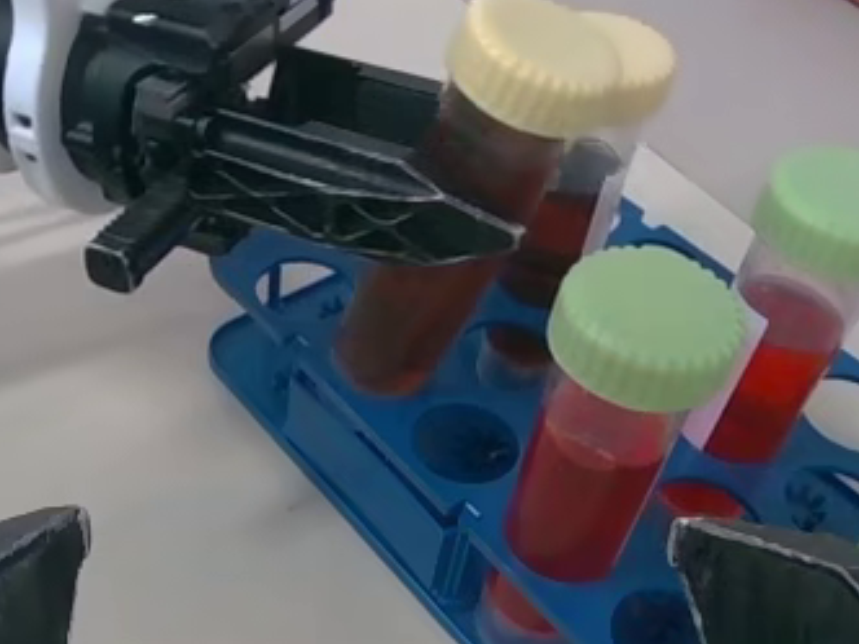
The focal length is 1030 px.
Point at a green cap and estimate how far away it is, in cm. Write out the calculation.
Pixel: (645, 329)
Edges: (561, 285), (728, 369)
Apparent size = √((728 − 561)² + (369 − 285)²) = 187 px
Actual size ≈ 3.3 cm
Depth = focal length × actual size / apparent size = 1030 × 3.3 / 187 = 18.2 cm
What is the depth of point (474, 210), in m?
0.22
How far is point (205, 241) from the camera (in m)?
0.26
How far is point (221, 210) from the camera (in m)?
0.24
